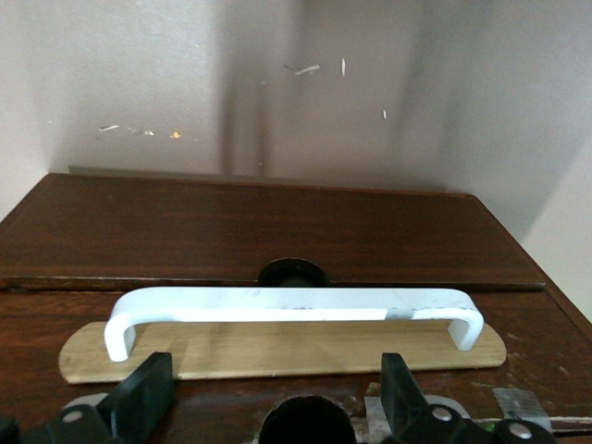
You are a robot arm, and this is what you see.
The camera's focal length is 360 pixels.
[request] Sideways distance, fingertips to the white handle at (157, 304)?
[reply] Left by 44 millimeters
